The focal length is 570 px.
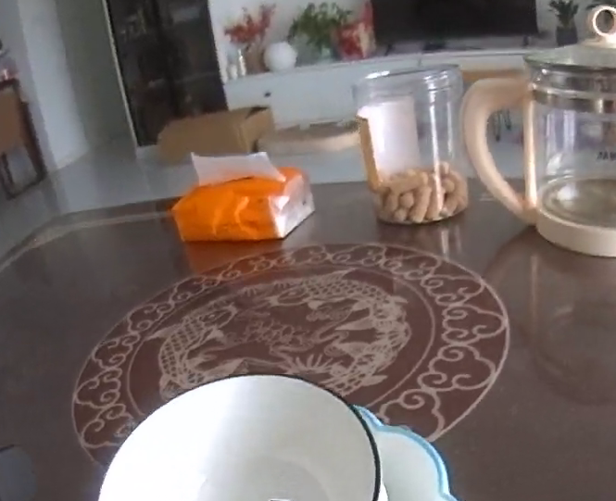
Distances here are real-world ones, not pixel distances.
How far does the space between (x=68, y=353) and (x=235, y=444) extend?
34.5 cm

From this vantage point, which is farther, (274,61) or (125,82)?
(125,82)

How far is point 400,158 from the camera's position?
57.6 cm

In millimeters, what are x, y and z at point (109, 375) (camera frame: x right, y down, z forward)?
(-172, 97, 461)

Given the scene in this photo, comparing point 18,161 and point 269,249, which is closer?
point 269,249

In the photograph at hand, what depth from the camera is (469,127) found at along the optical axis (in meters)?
0.511

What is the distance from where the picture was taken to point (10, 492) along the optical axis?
146 millimetres

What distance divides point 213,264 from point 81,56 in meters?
4.530

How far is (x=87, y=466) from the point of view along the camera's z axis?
14.25 inches

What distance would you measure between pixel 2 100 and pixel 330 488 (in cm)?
467.8

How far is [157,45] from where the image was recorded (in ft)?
11.271

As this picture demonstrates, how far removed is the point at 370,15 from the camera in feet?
9.612

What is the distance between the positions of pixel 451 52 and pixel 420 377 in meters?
2.726

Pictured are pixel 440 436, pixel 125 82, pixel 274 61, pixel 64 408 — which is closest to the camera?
pixel 440 436

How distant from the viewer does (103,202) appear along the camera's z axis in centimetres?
315.5

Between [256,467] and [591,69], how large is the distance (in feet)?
1.262

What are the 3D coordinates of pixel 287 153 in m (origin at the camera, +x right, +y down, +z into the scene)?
(-0.116, -0.501, 2.933)

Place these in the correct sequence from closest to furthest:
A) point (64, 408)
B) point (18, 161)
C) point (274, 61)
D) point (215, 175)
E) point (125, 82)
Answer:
point (64, 408), point (215, 175), point (274, 61), point (125, 82), point (18, 161)

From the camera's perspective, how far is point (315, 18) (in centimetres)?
303.6

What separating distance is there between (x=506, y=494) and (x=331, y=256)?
333mm

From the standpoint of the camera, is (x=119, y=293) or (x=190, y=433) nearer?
(x=190, y=433)

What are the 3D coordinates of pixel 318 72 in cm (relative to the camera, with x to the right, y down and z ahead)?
(2.0, -97.9, 305.8)

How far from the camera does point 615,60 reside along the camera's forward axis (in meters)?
0.405
